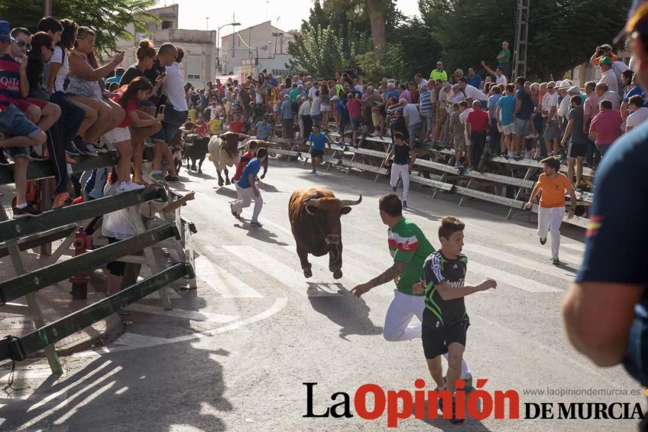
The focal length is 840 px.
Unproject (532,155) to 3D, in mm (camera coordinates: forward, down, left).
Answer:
(20828, -1511, -5183)

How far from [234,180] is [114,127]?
29.6ft

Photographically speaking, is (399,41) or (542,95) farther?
(399,41)

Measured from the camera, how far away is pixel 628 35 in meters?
2.24

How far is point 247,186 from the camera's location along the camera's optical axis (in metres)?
18.1

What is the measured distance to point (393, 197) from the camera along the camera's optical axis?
798 centimetres

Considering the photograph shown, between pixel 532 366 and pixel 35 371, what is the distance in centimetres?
493

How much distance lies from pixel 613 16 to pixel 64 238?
79.4 ft

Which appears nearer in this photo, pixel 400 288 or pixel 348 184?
pixel 400 288

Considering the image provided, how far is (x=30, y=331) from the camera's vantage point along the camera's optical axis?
375 inches

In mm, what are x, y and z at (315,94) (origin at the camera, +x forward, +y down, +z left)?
(31703, -4599, 330)

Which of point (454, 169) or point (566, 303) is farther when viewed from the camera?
point (454, 169)

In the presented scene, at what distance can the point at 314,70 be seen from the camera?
54.5 meters

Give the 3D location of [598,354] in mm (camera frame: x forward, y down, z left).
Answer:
(2195, 363, -717)

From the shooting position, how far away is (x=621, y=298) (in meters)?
2.14

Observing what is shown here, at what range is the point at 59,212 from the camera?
8.31m

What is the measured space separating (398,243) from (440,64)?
60.2ft

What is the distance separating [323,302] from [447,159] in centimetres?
1401

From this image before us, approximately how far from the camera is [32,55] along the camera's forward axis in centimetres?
858

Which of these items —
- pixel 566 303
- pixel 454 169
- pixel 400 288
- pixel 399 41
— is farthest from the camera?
pixel 399 41

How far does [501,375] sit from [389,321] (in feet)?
4.34

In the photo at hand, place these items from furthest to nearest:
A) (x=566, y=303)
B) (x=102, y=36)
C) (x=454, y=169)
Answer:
(x=454, y=169) → (x=102, y=36) → (x=566, y=303)

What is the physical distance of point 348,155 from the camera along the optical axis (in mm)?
31500
